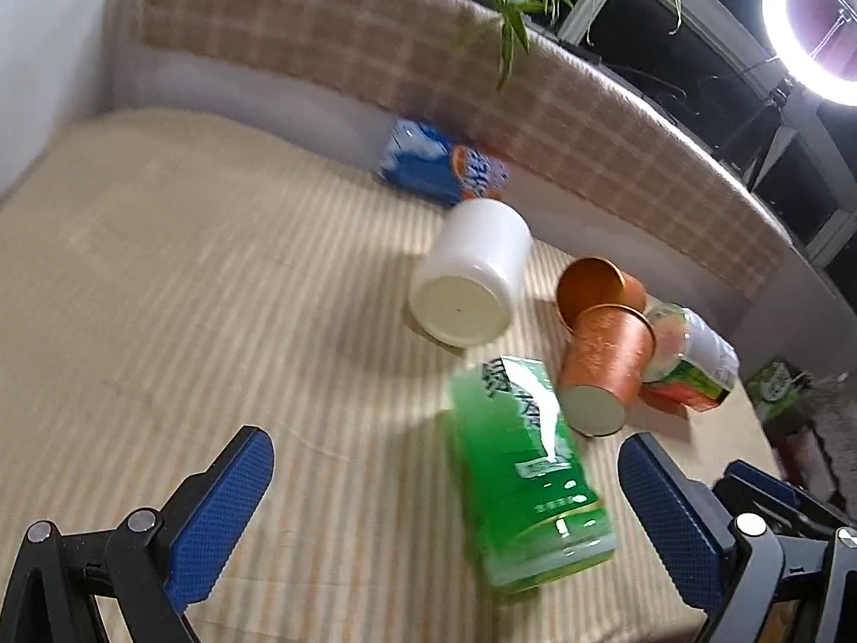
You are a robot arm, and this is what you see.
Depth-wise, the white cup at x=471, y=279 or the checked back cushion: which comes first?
The white cup
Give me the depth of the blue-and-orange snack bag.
38.0 cm
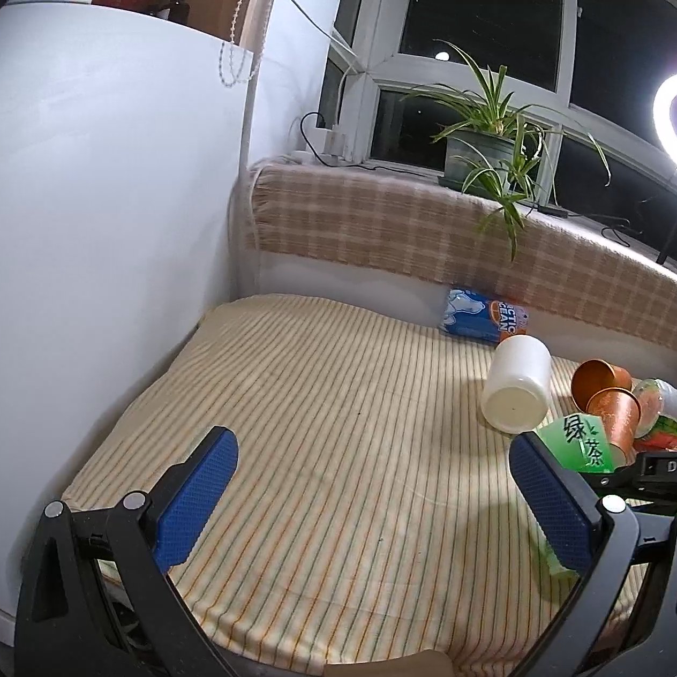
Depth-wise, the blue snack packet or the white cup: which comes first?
The white cup
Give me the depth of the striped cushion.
28.5 cm
